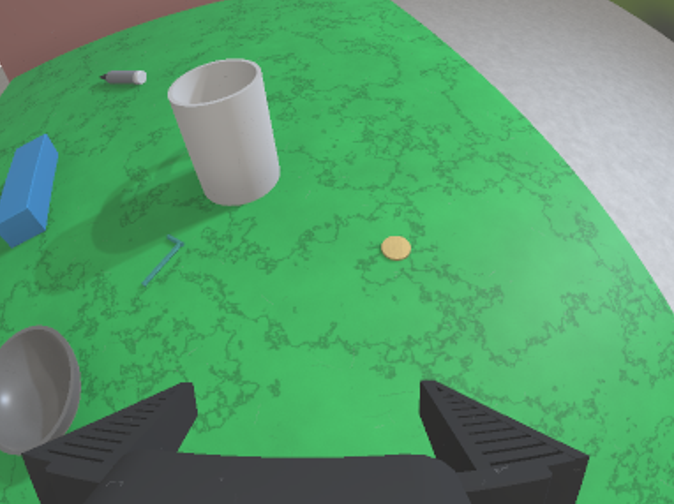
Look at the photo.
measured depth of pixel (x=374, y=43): 0.471 metres
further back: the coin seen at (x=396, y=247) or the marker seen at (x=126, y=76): the marker
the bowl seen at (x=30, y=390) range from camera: 0.208 metres
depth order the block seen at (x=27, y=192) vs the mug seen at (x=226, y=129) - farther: the block
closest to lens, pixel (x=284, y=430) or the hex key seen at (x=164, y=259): pixel (x=284, y=430)
